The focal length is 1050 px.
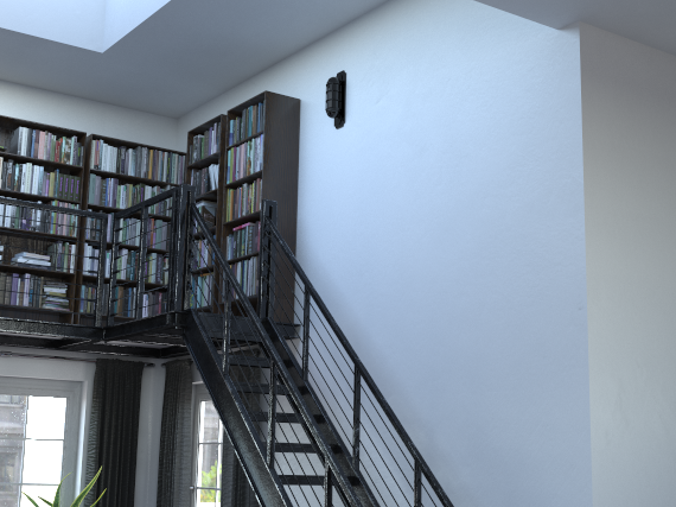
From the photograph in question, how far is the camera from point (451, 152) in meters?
6.05

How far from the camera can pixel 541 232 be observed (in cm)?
537

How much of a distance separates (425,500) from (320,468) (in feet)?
3.44

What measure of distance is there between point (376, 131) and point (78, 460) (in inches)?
146

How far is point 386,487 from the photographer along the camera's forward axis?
6.14 meters

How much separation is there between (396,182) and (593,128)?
4.88 ft

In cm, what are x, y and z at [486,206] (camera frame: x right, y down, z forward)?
(81, -26, 574)

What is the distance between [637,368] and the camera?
5199mm

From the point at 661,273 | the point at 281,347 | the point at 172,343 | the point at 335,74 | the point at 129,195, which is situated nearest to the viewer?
the point at 661,273

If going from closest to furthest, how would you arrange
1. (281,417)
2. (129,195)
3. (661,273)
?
1. (661,273)
2. (281,417)
3. (129,195)

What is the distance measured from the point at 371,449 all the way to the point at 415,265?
1.13 m

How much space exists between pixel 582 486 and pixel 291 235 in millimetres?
3019

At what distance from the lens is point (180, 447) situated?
8.11 meters

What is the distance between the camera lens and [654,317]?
5331 millimetres

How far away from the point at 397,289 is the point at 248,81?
268cm

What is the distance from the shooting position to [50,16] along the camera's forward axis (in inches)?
296

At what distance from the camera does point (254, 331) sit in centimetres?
688

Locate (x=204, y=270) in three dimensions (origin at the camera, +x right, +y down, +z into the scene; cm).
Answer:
(-100, 12, 783)

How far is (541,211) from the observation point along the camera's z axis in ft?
17.7

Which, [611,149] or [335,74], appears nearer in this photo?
[611,149]

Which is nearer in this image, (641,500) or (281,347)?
(641,500)

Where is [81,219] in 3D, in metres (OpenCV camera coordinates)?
(-2.04, -0.27, 8.33)

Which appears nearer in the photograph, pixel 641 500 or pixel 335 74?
pixel 641 500
